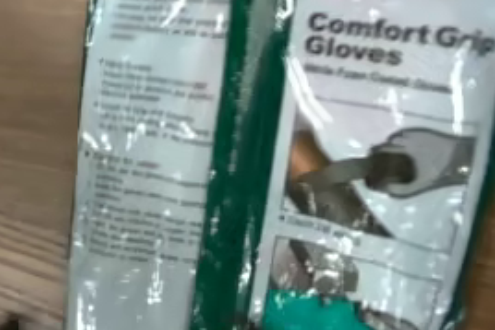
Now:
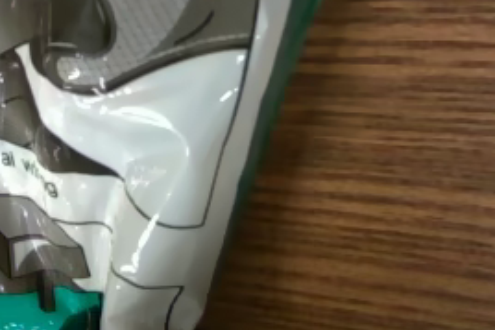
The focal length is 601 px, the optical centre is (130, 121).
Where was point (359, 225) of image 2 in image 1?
out of view
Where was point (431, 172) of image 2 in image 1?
out of view
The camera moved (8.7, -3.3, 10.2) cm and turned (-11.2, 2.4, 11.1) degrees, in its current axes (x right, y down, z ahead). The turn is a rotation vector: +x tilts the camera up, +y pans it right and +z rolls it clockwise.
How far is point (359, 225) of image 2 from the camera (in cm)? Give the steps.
Same point in image 1: out of view, so can't triangulate
Depth ≈ 7.8 cm
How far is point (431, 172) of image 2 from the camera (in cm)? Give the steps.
Same point in image 1: out of view, so can't triangulate
Depth ≈ 7.2 cm
